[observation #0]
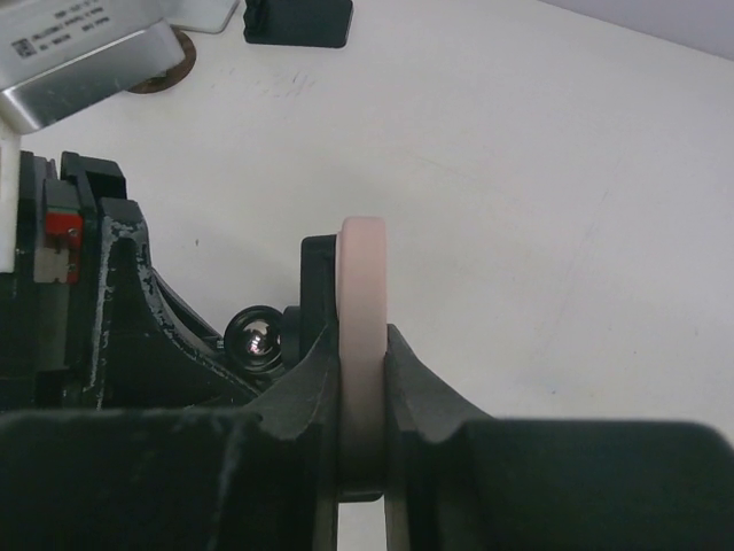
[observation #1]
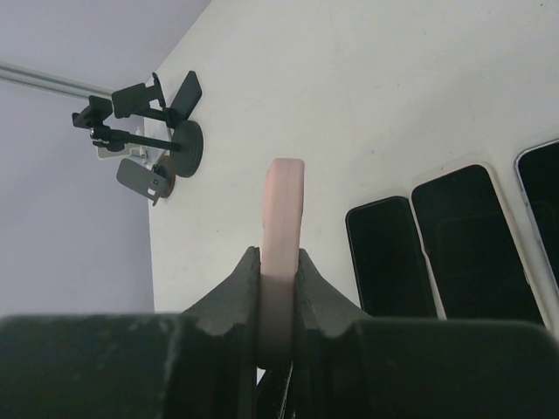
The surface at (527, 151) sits 0.256 m from the camera.
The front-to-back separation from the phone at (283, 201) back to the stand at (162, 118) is 0.568 m.
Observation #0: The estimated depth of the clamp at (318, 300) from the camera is 0.178 m.
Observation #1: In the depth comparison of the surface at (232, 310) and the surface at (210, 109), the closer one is the surface at (232, 310).
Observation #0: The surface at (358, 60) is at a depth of 0.475 m.
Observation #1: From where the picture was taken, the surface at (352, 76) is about 0.390 m away.
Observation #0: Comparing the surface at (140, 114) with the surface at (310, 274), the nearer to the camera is the surface at (310, 274).
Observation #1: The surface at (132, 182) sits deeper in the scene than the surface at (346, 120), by 0.308 m.
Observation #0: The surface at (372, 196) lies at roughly 0.406 m from the camera.
